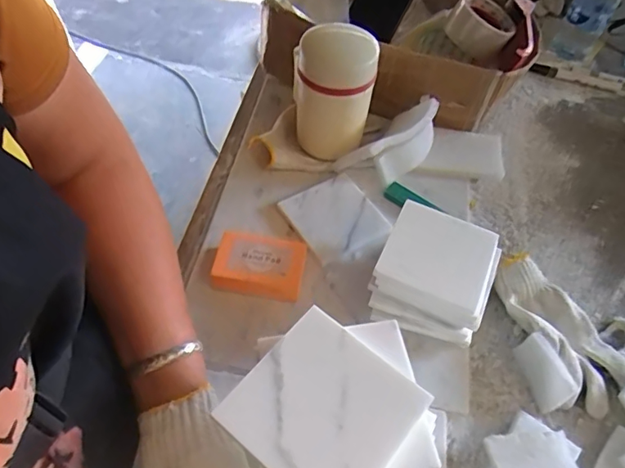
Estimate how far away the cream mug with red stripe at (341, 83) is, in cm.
64.8
